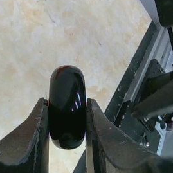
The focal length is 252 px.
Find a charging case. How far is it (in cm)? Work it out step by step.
Pixel: (67, 107)
Endpoints: (67, 65), (67, 149)
Size in the image = 149 - 65 = 84 px
Real size ≈ 4.7 cm
Distance = focal length * real size / size in the image = 252 * 4.7 / 84 = 14.1 cm
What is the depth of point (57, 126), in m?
0.133
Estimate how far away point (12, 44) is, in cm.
35.8
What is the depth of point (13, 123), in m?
0.320
